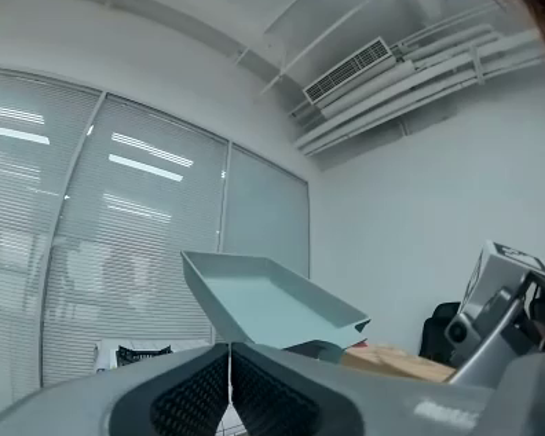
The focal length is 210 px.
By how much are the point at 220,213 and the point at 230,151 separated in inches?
22.87

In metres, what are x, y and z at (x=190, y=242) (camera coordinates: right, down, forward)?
(-0.547, 0.162, 1.311)

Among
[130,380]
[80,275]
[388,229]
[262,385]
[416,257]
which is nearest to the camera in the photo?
[130,380]

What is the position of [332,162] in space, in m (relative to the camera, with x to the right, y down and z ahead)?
(0.720, -0.660, 2.492)

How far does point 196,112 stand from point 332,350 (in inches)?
75.34

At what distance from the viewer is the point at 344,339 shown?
0.162 m

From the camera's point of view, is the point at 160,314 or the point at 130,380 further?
the point at 160,314

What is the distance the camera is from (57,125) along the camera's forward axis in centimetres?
85.3

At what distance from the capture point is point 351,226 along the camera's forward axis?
205.0 cm

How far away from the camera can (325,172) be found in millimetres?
2514

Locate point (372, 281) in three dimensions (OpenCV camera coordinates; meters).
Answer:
(0.887, 0.532, 1.727)

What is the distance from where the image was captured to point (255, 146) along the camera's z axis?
1.985m

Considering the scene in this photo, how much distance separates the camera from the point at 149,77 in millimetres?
1383

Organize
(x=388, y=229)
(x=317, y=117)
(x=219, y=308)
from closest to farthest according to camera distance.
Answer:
(x=219, y=308) → (x=388, y=229) → (x=317, y=117)

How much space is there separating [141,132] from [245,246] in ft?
3.816

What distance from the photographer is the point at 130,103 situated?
124.0 cm

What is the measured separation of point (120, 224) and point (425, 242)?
7.251 ft

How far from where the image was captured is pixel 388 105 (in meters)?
1.763

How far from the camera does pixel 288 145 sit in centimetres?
236.9

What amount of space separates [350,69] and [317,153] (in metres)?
1.124

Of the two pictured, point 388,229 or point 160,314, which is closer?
point 160,314

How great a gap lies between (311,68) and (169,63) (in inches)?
58.36

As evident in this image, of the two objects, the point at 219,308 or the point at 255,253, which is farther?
the point at 255,253
